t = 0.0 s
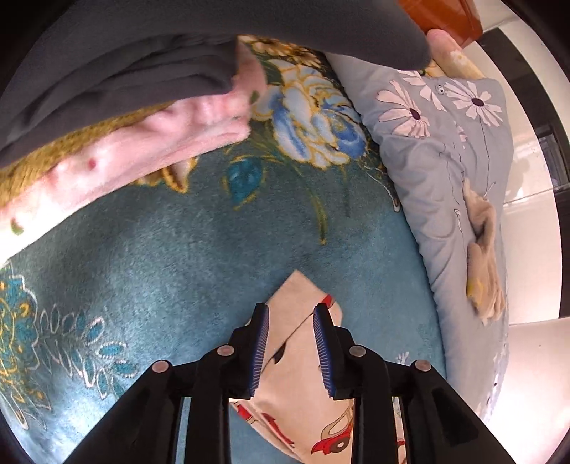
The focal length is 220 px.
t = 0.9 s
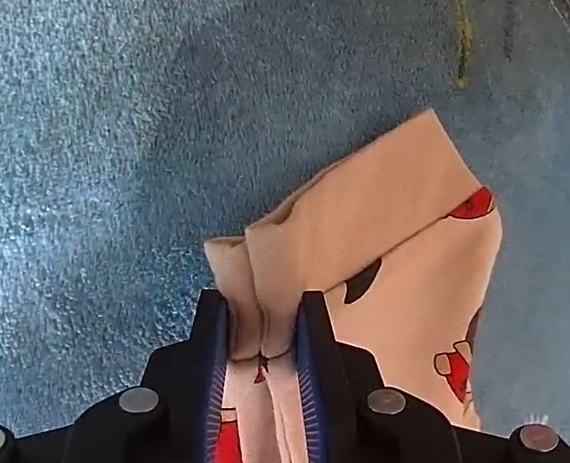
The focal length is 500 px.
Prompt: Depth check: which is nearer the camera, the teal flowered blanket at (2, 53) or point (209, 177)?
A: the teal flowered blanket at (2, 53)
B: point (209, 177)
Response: A

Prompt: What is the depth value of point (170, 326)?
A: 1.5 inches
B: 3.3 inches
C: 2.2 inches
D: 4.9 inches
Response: D

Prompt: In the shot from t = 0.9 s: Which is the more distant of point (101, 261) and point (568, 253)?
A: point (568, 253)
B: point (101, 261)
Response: A

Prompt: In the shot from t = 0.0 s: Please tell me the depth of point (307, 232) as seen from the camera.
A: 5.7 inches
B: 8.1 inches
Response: B

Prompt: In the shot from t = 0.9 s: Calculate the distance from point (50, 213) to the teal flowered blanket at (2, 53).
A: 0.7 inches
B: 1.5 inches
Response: B

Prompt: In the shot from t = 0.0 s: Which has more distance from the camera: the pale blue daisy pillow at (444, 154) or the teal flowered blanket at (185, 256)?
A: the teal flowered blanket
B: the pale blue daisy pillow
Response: B

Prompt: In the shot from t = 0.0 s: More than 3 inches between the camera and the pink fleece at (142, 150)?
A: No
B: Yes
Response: B

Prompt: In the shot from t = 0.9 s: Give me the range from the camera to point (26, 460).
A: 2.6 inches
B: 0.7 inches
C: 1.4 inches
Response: A

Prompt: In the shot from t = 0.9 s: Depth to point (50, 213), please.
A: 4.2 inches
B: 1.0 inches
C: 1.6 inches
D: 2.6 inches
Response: A

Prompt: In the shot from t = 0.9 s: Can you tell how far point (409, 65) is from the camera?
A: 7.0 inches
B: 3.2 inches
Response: A

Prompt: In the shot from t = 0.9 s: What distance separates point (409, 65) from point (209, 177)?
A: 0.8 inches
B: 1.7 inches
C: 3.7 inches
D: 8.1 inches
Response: C

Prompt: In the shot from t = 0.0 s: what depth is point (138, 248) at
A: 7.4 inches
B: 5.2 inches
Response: B

